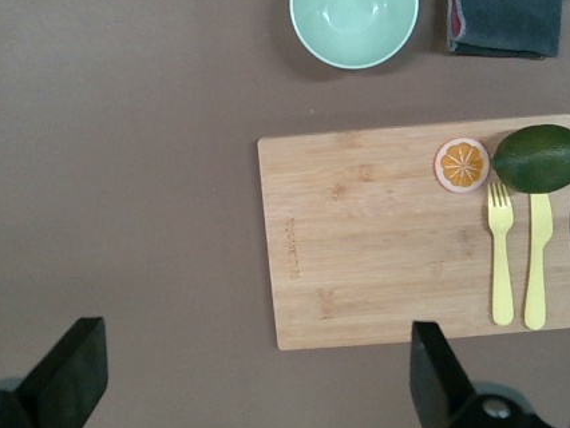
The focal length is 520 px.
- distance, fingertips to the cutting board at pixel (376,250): 40.9 centimetres.
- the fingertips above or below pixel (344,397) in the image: Above.
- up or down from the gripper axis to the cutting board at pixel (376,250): Down.
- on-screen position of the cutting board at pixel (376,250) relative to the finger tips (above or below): Above.
